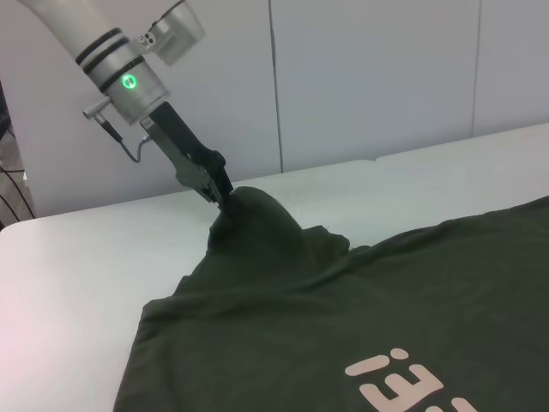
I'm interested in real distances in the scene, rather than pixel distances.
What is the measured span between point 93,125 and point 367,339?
1.838 feet

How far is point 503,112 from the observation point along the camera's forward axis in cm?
102.4

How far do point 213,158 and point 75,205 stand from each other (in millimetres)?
341

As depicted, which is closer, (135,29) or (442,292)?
(442,292)

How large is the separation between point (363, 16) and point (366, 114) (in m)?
0.163

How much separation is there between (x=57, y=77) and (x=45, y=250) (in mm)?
259

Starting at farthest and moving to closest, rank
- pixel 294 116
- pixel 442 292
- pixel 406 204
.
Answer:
pixel 294 116, pixel 406 204, pixel 442 292

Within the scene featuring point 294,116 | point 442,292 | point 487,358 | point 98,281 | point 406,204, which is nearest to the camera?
point 487,358

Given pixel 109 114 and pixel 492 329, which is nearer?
pixel 492 329

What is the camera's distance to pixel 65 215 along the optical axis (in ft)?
2.553

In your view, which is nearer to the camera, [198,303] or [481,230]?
[198,303]

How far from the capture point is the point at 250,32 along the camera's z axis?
0.811 m

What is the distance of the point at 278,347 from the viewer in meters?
0.437

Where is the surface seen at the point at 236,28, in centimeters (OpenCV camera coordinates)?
(-6.6, -27.5, 80.2)

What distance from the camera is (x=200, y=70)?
80.9 cm

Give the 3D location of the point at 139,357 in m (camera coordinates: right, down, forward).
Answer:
(-0.117, 0.125, 0.437)

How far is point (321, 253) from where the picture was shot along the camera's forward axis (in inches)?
23.24

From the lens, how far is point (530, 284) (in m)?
0.500

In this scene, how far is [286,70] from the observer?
2.792ft

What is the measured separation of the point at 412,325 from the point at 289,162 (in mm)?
503

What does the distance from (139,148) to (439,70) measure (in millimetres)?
547

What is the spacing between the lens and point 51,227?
0.739 meters

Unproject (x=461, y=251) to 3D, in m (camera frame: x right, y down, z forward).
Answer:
(0.200, 0.048, 0.572)
